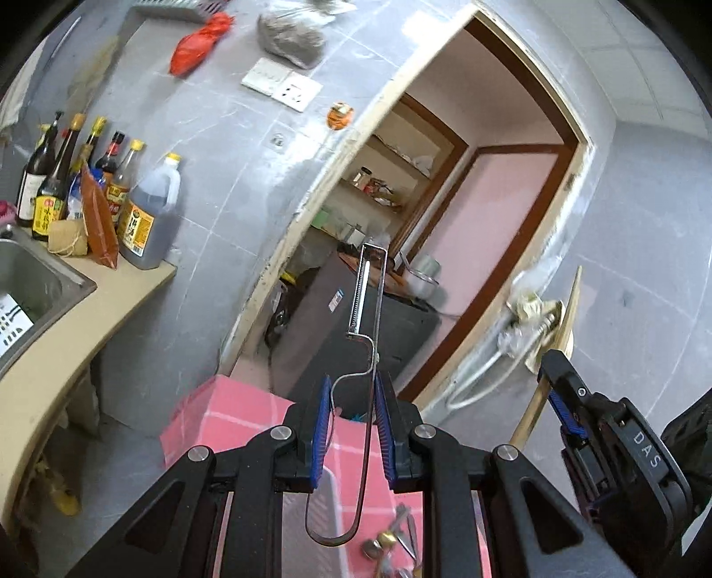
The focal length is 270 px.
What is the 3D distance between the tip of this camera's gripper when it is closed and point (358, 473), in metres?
0.332

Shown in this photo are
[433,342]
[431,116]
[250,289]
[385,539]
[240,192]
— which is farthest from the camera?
[431,116]

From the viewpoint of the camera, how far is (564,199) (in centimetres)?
73.8

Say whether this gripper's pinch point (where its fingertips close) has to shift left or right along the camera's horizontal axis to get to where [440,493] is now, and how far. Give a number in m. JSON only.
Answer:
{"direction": "right", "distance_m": 0.022}

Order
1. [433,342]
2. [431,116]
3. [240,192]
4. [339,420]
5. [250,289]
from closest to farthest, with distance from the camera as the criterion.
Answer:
[339,420], [240,192], [250,289], [433,342], [431,116]

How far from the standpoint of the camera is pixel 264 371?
1.639m

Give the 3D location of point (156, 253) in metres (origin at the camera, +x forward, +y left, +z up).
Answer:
(0.488, 0.434, 0.124)

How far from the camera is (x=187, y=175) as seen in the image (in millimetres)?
493

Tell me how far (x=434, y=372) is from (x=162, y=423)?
1053mm

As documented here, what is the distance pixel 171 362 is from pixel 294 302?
1.058m

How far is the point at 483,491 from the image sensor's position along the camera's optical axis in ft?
0.202

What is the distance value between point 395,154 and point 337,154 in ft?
4.821

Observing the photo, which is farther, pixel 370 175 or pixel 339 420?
pixel 370 175

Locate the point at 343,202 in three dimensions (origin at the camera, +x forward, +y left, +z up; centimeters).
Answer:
(192.2, 6.3, 79.5)

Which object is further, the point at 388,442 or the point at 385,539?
the point at 385,539

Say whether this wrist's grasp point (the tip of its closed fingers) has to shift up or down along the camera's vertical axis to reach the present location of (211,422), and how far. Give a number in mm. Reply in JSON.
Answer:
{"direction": "down", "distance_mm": 120}

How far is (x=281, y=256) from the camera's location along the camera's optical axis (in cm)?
64.4

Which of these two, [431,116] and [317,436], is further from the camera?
[431,116]

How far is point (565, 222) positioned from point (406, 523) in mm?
1071

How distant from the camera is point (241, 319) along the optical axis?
0.685 metres

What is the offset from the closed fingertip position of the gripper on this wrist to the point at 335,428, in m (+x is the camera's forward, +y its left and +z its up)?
(0.306, 0.028, -0.168)

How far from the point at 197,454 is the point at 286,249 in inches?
24.28

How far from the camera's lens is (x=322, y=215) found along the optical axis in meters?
1.713

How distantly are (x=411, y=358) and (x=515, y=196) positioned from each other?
41.34 inches

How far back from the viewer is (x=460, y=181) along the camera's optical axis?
1.715 m

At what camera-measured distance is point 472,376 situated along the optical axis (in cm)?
78.8

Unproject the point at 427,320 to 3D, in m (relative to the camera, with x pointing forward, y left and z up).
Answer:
(1.313, -0.372, -0.053)
